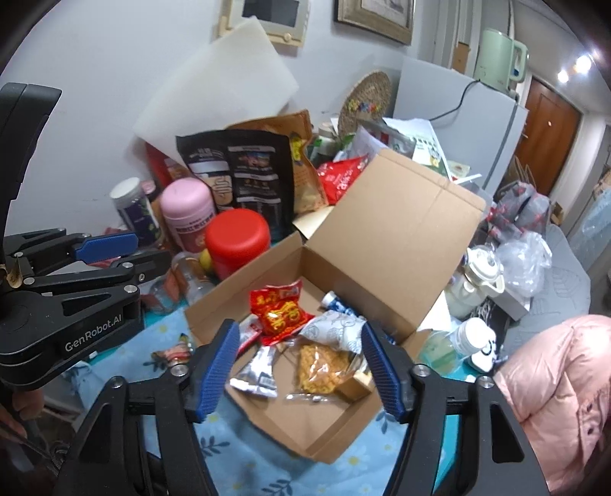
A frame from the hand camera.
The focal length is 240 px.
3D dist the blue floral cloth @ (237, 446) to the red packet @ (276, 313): 22.5 centimetres
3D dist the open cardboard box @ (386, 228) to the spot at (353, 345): 19.1 centimetres
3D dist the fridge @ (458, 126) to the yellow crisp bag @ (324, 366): 89.2 centimetres
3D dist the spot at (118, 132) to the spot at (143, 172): 11.2 centimetres
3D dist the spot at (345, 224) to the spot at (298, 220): 13.1 centimetres
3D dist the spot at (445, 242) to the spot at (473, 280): 10.0 centimetres
